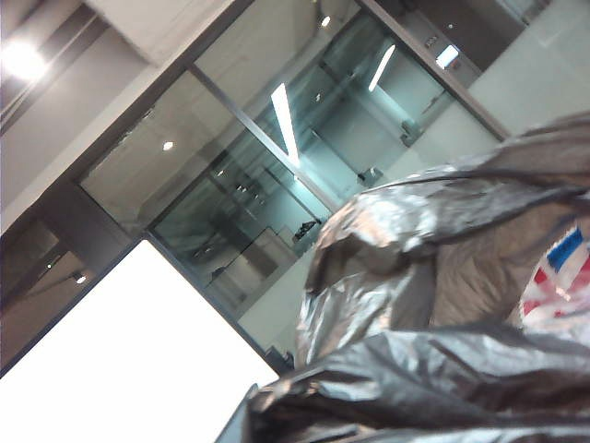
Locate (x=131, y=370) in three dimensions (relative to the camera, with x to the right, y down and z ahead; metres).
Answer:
(-0.382, 0.339, 0.953)

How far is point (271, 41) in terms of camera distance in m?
3.18

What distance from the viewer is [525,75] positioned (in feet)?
8.93

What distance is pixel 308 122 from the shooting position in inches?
132.32

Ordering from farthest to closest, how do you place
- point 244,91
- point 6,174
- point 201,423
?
point 244,91 → point 6,174 → point 201,423

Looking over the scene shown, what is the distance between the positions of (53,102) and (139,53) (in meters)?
0.65

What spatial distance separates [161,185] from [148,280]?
2.75m

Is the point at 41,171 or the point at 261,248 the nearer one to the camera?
the point at 41,171

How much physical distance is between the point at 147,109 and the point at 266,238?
1.31m

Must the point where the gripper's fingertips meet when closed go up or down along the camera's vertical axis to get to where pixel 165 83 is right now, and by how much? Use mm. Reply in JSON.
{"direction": "up", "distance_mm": 917}

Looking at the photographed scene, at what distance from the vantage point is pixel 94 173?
2.85 metres

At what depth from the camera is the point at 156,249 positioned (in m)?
0.99

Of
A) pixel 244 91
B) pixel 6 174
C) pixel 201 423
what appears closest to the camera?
pixel 201 423

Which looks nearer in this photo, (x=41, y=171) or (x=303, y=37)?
(x=41, y=171)

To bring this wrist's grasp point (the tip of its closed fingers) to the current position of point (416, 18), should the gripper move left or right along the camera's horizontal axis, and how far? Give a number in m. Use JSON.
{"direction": "right", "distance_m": 0.803}

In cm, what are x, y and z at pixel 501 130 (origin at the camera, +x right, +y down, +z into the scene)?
(127.6, -57.0, 268.1)

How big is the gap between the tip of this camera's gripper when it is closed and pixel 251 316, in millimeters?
2757

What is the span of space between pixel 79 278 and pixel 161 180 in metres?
1.12

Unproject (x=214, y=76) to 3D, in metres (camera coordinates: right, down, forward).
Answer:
(-0.611, -1.023, 2.987)

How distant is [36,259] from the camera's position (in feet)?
8.80

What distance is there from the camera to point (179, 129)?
3169 millimetres

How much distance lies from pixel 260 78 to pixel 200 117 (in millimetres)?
603

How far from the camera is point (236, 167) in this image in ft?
11.99

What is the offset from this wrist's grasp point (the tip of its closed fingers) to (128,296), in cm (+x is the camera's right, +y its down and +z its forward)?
(-39.2, 14.1, 88.6)

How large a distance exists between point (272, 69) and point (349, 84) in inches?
26.13

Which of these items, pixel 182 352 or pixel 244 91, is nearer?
pixel 182 352

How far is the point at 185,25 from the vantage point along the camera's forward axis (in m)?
2.46
